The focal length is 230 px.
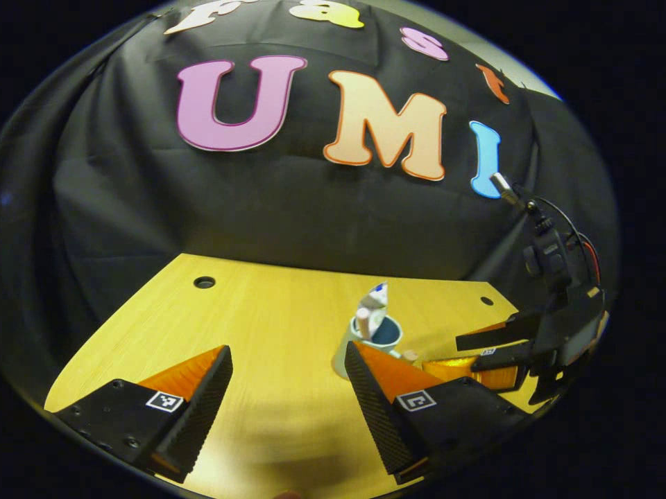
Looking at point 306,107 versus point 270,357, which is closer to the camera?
point 270,357

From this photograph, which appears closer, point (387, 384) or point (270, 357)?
point (387, 384)

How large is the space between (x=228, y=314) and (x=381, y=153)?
53.9 cm

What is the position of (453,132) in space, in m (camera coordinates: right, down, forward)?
(0.373, -0.379, 0.490)

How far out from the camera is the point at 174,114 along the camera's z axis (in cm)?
32.8

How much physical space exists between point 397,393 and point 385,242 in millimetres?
569

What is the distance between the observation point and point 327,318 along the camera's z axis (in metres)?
0.444

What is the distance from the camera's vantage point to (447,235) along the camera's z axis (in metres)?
0.650

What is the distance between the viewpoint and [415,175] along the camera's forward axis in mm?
541

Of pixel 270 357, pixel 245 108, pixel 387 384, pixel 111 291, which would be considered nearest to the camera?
pixel 387 384

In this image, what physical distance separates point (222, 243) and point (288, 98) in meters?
0.460

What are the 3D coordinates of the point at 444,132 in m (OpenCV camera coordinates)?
(0.335, -0.366, 0.488)

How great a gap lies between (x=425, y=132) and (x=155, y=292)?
2.619 feet

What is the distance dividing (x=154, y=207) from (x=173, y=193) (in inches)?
3.01

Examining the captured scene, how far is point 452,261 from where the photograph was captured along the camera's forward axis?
2.334 ft

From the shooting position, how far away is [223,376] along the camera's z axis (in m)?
0.101

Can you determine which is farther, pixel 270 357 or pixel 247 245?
pixel 247 245

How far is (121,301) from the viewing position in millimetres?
455

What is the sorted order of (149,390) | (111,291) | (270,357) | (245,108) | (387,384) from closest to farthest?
(149,390) < (387,384) < (270,357) < (245,108) < (111,291)

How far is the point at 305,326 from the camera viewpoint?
405 mm

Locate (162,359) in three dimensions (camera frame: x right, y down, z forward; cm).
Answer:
(-24.7, 19.4, 22.2)

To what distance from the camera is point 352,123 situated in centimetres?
44.3

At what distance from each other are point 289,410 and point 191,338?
210 mm
